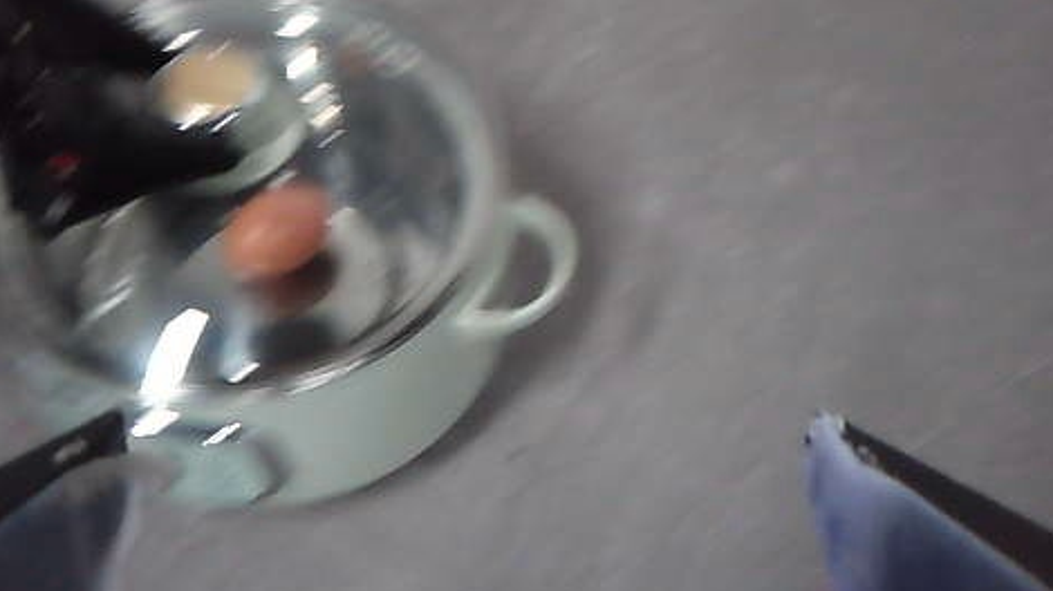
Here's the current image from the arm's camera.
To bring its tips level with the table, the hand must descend 371 mm.
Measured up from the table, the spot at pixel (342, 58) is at 118 mm.
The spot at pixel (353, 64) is 117 mm above the table.
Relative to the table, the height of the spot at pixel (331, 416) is 109 mm.
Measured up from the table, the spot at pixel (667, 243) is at 0 mm.
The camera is 496 mm above the table.
